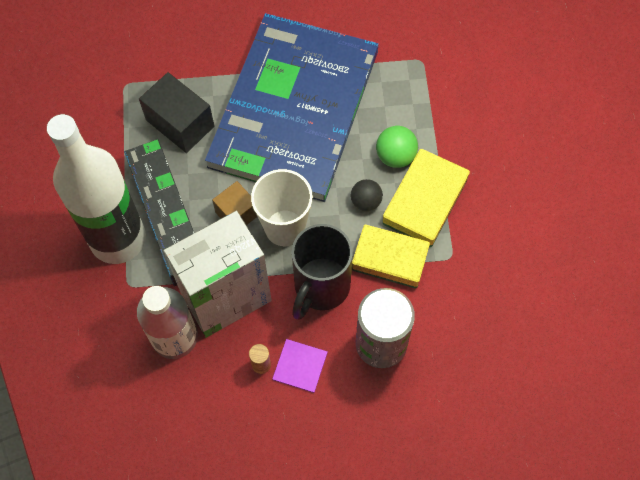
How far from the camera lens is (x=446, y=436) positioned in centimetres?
122.2

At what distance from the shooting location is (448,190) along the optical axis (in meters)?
1.318

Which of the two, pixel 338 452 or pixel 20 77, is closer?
pixel 338 452

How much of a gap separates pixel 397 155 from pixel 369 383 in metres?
0.303

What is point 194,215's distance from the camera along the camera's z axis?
1.338 meters

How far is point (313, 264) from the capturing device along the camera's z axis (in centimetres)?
130.6

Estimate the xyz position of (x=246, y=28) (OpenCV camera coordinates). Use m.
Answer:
(-0.107, -0.309, 1.453)

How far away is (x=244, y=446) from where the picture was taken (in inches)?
48.02

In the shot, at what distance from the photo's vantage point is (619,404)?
1236 mm

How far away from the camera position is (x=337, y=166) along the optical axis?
136.2cm

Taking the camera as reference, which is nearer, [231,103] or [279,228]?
[279,228]

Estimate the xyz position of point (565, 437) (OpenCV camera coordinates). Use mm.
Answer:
(301, 242, 1221)

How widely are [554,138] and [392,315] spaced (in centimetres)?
40.1

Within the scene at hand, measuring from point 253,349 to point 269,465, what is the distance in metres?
0.142

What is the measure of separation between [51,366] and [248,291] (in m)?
0.275

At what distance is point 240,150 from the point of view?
4.427 feet

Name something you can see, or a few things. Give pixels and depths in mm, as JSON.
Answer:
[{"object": "book", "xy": [293, 104], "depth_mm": 1376}, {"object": "bottle", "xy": [95, 195], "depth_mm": 1135}]
